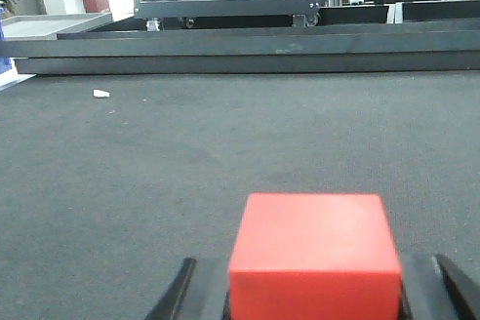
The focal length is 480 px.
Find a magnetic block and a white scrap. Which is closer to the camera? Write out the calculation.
Magnetic block: pixel (316, 302), depth ≈ 9.3 cm
White scrap: pixel (100, 93), depth ≈ 94.2 cm
Compare the depths: 9.3 < 94.2
Closer: magnetic block
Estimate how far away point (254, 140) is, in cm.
71.0
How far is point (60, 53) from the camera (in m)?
1.077
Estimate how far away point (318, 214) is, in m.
0.109
